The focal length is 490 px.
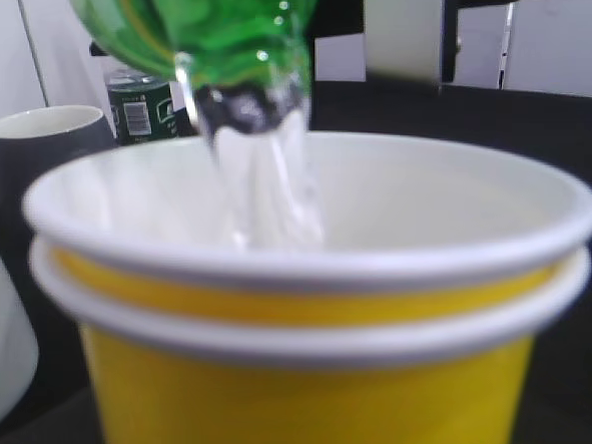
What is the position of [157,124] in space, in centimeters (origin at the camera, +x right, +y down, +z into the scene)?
(-12.8, -9.0, 45.3)

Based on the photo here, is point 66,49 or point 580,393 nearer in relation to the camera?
point 580,393

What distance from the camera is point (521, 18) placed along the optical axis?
26.68 inches

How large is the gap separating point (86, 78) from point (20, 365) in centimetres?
37.4

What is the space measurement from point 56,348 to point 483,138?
1.462ft

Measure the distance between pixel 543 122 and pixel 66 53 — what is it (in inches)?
20.20

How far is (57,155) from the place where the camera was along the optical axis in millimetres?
324

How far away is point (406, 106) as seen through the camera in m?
0.647

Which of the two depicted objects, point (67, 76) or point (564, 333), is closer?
point (564, 333)

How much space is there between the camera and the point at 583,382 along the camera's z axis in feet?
0.744

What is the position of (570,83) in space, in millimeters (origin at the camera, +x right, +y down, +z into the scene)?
(366, -185, 666)

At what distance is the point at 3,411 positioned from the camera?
0.668ft

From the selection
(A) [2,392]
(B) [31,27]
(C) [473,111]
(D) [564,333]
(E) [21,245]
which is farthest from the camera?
(C) [473,111]

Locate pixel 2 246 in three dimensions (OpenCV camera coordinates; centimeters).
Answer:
(-20.7, 1.7, 34.8)

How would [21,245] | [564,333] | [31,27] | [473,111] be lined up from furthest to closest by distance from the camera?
[473,111], [31,27], [21,245], [564,333]

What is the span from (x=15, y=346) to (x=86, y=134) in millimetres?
169

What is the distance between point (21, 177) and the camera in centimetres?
32.3

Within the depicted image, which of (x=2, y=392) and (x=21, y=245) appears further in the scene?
(x=21, y=245)

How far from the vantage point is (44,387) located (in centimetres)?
23.0

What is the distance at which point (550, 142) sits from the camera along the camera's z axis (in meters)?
0.504

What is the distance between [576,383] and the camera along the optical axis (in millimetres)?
226

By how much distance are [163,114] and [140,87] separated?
0.031m

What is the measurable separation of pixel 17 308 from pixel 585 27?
71.1 centimetres
